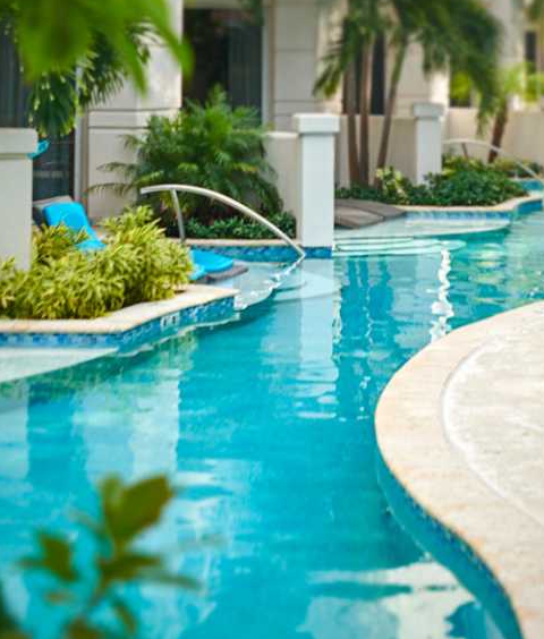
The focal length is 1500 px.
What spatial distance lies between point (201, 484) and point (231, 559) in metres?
1.21

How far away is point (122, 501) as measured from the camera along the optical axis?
2.09 meters

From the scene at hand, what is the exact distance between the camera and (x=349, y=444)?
7.90 metres

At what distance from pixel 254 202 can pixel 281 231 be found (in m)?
1.38

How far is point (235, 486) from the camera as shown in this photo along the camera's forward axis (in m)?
7.07

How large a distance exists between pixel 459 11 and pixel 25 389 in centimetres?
1647

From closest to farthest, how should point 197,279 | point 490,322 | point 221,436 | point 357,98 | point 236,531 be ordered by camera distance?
point 236,531
point 221,436
point 490,322
point 197,279
point 357,98

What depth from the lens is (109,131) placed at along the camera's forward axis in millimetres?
18795

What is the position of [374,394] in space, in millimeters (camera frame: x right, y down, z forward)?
(630, 463, 9233)

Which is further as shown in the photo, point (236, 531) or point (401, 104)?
point (401, 104)

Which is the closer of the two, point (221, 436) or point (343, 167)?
point (221, 436)

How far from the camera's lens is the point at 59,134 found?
1361 cm

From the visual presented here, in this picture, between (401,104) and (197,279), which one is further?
(401,104)

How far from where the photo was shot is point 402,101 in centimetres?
3062

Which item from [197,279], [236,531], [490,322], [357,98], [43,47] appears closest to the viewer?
[43,47]

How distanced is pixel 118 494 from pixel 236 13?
2482 centimetres

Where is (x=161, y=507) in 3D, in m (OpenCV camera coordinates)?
(-0.15, 0.26, 2.09)

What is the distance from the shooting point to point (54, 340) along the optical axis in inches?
409

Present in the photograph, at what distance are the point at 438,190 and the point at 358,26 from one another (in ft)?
9.13

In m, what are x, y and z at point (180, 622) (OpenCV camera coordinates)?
(-0.32, 1.05, 5.22)

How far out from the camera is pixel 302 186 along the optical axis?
1660 cm

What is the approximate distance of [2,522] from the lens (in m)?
6.34

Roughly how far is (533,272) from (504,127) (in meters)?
15.1
